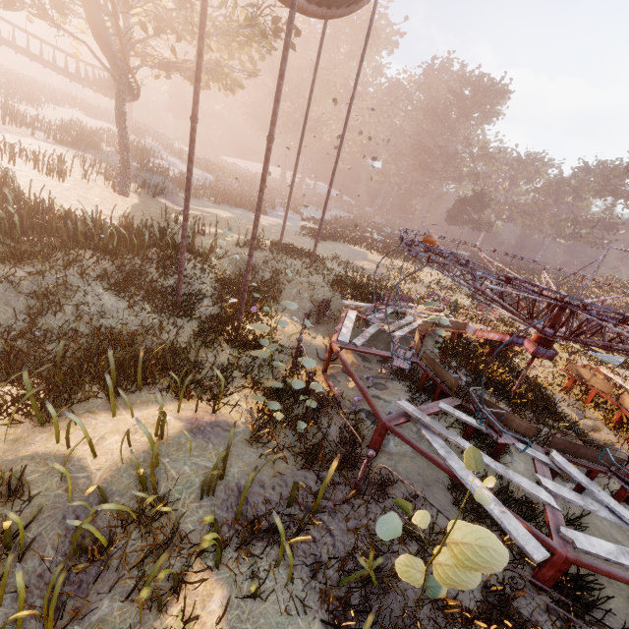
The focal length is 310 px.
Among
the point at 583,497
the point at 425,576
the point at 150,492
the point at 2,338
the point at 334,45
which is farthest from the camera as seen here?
the point at 334,45

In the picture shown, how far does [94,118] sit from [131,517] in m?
50.7

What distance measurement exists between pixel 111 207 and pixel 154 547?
17.8 m

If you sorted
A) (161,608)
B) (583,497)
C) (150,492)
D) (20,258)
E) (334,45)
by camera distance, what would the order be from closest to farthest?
(161,608), (150,492), (583,497), (20,258), (334,45)

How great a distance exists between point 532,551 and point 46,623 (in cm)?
602

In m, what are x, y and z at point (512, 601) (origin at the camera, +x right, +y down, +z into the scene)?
(2.74, 3.98, 4.36)

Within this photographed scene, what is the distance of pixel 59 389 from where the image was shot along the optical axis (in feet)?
19.6

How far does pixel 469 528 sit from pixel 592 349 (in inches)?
821

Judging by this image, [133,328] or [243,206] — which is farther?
[243,206]

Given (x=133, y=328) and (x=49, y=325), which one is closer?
(x=49, y=325)

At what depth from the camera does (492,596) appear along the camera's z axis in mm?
4586

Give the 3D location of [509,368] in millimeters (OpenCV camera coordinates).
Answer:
(7109, 1952, 11461)

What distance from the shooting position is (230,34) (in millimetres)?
17391

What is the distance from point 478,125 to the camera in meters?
55.8

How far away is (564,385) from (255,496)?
40.6 ft

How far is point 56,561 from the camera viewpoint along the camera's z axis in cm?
393

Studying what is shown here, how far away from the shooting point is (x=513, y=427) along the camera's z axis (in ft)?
23.4

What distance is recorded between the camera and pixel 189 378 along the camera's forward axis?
6.30 m

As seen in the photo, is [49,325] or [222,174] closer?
[49,325]

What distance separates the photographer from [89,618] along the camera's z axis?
3.54 m

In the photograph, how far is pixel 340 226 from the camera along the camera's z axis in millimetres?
36812

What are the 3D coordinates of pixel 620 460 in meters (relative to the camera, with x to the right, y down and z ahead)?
(6.40, 3.05, 6.58)

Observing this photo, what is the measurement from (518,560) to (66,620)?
21.3 ft
